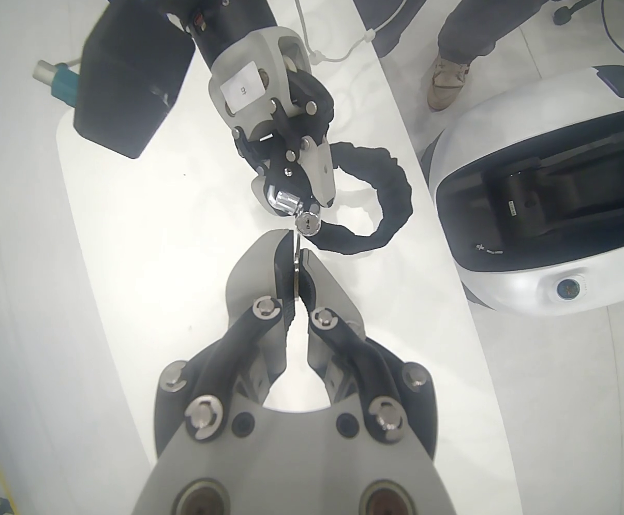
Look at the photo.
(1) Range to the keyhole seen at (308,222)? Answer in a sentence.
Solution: The depth is 183 millimeters.
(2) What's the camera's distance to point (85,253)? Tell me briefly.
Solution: 435 millimeters.
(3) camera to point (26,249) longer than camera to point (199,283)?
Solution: yes
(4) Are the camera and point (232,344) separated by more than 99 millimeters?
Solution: no
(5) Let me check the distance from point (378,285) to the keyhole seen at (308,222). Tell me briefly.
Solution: Roughly 211 millimeters in a straight line.
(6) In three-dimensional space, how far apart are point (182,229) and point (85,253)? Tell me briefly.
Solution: Straight line: 223 millimeters.
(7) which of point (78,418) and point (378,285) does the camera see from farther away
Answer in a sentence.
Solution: Point (78,418) is more distant.
